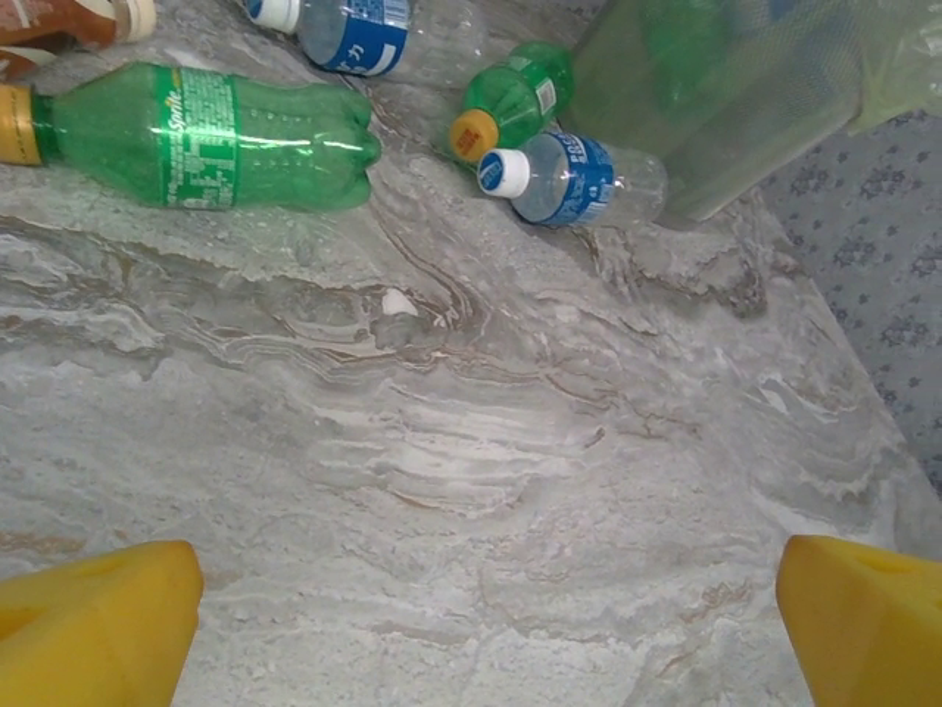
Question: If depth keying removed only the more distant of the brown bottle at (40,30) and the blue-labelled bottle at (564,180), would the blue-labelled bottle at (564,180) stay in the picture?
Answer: no

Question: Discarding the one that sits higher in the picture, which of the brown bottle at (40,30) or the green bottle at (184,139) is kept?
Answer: the green bottle

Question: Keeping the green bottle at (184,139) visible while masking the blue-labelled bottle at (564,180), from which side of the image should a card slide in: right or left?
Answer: right

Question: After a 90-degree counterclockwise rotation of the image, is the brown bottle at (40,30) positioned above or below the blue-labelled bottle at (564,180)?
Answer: below

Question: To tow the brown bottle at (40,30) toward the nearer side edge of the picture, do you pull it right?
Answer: no

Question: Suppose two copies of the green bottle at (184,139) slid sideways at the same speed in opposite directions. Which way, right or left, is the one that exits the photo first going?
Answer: left

